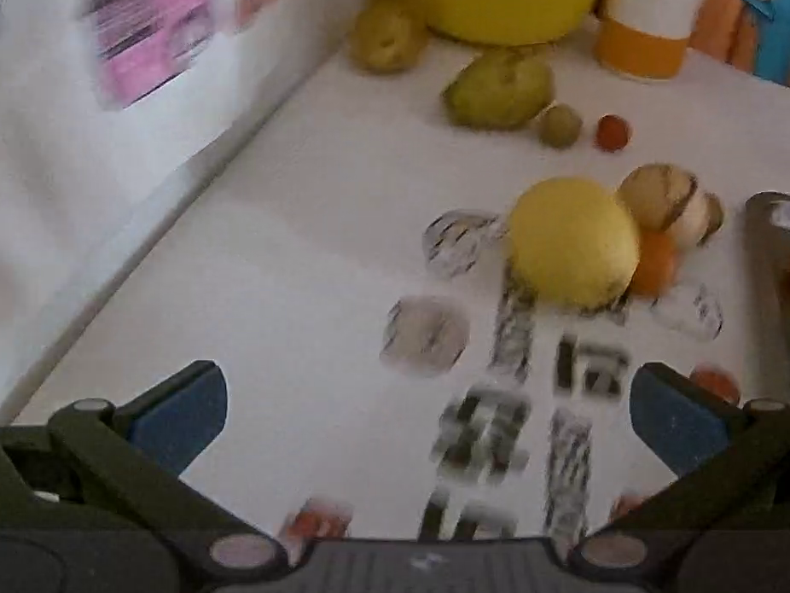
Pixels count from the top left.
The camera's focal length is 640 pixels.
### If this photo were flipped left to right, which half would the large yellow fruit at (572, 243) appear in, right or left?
Left.

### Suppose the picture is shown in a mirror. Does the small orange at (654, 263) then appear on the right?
No.

